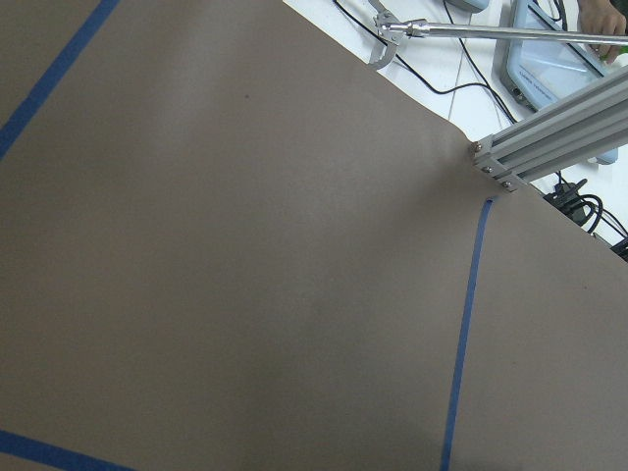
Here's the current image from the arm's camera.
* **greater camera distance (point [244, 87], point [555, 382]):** Point [555, 382].
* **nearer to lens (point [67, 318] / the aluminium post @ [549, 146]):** Point [67, 318].
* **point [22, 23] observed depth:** 0.30 m.
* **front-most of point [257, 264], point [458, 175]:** Point [257, 264].
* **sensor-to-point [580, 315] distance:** 0.54 m.
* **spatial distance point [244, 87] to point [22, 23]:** 0.16 m.
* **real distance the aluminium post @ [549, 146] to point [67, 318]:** 0.44 m.
